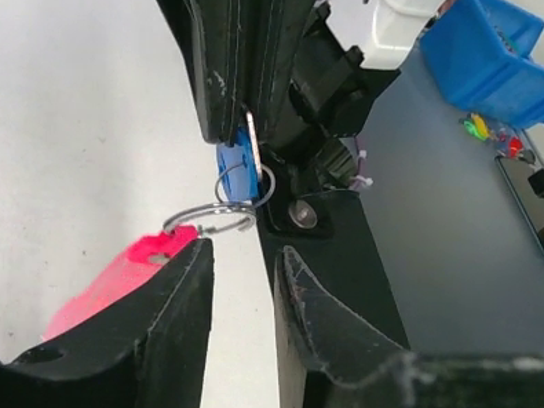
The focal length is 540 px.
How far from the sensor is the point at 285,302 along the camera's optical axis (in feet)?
0.327

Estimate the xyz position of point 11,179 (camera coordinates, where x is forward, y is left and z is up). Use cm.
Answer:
(36.5, 17.8, 1.6)

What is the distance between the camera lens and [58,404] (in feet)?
0.147

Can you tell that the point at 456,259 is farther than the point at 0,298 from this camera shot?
Yes

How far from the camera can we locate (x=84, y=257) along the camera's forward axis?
363mm

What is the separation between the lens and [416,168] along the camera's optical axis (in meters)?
0.646

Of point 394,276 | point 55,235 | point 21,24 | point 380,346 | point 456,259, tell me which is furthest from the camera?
point 456,259

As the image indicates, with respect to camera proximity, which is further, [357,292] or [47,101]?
[357,292]

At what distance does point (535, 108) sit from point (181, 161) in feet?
1.998

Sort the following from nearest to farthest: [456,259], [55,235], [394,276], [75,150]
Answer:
1. [55,235]
2. [75,150]
3. [394,276]
4. [456,259]

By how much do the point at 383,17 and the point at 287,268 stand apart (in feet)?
0.975

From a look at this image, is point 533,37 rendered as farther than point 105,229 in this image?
Yes

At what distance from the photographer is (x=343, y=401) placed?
4.5 cm

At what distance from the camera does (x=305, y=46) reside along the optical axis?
42.6 cm

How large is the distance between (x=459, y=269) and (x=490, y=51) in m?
0.320

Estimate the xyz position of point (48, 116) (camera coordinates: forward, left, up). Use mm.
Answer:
(409, 171, 67)

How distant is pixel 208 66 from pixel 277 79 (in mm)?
20

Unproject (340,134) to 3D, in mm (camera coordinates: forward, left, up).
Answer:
(467, -59, 60)

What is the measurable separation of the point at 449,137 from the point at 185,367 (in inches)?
27.18

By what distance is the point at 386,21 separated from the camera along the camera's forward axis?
371 millimetres

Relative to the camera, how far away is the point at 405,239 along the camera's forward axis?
560mm

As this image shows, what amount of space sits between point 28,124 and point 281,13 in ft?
1.040

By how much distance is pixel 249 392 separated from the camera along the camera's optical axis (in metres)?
0.374
